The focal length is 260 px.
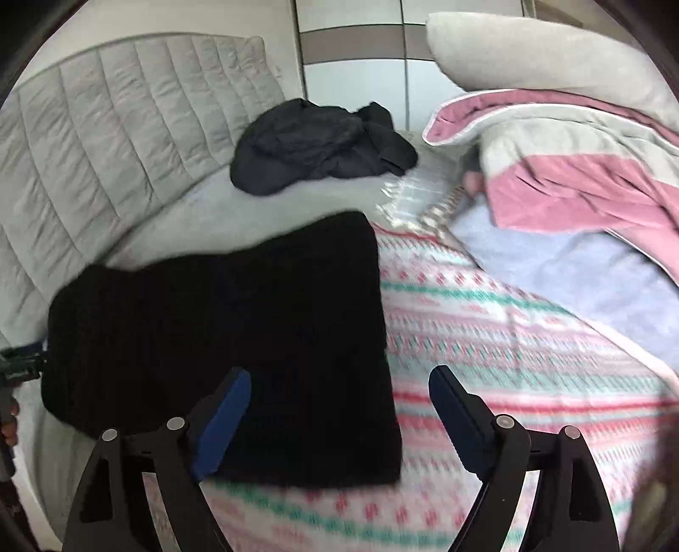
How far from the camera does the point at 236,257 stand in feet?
1.046

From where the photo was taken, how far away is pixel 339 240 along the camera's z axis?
316 millimetres

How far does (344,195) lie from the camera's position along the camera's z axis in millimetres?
602

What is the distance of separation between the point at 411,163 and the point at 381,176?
132 millimetres

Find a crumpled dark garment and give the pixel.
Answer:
(318,145)

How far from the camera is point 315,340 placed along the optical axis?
25.0cm

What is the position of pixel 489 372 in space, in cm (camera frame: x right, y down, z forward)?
(17.2, 8.9, 25.9)

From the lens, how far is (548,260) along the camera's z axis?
0.885ft

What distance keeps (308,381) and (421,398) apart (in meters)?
0.119

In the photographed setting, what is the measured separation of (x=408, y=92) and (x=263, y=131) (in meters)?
1.399

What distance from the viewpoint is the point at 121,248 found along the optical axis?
468 mm

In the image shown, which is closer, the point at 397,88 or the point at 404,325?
the point at 404,325

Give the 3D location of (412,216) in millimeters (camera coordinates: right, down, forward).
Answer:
(148, -162, 509)

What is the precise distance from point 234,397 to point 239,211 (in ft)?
1.897

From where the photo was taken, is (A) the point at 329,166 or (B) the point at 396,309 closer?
(B) the point at 396,309

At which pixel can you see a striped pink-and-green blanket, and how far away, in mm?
[509, 340], 283 mm

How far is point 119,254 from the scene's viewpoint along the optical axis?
0.456m

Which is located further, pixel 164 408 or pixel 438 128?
pixel 438 128

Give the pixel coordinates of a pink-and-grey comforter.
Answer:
[573, 170]

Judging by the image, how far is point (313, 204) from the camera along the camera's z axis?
57.4cm
